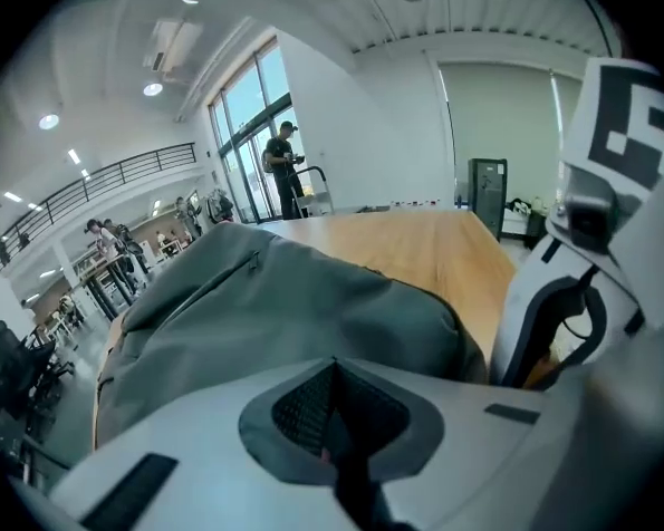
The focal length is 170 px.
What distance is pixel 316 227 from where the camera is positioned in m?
0.727

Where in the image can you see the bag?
(269, 311)

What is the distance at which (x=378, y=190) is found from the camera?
2.654m

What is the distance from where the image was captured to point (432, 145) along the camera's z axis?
1.913 meters

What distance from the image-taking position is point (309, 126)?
2592mm

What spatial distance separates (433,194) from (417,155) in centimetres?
63.0

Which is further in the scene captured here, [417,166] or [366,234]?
[417,166]

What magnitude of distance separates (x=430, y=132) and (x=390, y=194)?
113.3 cm

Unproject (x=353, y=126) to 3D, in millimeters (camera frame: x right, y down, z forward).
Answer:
(338, -2261, 2295)

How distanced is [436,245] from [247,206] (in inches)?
224.44

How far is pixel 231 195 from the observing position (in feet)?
16.201

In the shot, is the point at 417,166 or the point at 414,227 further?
the point at 417,166

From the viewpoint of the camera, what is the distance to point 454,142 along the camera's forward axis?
5.841 ft

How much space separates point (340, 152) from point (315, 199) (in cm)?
132.3

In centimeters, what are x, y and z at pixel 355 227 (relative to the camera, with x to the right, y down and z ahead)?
(8.8, -14.6, 62.4)

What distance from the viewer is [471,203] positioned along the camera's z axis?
1.614 meters

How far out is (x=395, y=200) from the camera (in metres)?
2.595

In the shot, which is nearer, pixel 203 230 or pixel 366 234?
pixel 366 234
